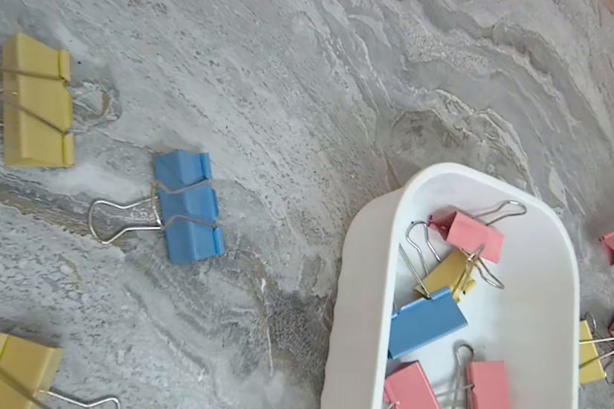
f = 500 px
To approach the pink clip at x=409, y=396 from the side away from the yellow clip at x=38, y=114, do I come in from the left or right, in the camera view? right
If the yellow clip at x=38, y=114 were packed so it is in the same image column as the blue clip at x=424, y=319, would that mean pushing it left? no
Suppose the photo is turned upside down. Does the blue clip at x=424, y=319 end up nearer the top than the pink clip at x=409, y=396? no
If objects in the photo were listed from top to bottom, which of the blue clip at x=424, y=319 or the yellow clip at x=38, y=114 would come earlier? the yellow clip
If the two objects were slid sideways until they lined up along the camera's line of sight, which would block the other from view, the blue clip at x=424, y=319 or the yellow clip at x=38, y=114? the yellow clip
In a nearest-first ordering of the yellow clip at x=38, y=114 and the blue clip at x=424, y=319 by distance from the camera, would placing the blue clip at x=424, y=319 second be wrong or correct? correct
